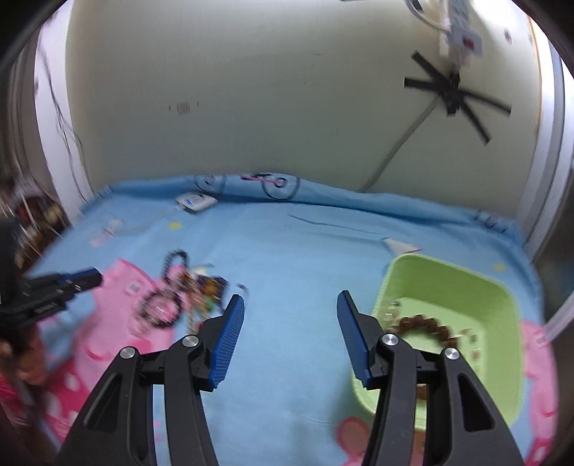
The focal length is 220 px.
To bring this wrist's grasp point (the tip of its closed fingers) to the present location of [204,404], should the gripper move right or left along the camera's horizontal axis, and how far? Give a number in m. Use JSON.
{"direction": "left", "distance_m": 0.078}

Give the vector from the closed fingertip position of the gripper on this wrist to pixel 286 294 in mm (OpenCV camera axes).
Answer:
(-3, 21, 124)

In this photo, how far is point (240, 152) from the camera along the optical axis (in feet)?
1.312

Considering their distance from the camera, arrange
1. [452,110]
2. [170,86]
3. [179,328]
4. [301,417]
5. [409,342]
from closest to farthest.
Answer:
[301,417], [409,342], [179,328], [452,110], [170,86]

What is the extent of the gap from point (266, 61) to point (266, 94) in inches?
2.50

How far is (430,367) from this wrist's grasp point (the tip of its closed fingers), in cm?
8.7

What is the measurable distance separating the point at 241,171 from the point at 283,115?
0.478 ft

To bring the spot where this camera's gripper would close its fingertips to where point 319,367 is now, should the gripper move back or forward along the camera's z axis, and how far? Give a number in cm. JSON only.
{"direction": "forward", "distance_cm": 5.3}

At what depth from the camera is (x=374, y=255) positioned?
294mm

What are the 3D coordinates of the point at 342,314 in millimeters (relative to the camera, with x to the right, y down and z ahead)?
(27, 35, 104)

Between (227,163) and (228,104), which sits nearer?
(228,104)

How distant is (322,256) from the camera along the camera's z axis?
29.9cm

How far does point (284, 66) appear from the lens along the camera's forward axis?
278 mm

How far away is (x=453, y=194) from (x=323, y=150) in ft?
0.892

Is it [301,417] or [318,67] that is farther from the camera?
[318,67]

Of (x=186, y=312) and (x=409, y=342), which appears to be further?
(x=186, y=312)

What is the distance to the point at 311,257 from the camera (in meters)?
0.299

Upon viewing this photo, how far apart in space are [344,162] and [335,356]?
1.039 ft

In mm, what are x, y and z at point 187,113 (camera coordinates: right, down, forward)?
(-210, -272, 363)

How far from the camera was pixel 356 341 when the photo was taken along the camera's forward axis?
8.1 cm

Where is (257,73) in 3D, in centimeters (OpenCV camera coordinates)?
(-5.3, -29.6, 29.4)

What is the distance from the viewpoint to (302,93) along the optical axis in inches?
12.02

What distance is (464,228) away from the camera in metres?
0.306

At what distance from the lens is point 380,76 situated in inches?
9.96

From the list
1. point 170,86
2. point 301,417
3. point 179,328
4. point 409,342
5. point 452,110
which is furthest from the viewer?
point 170,86

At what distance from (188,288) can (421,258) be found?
0.282 m

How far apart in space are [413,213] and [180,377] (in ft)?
1.274
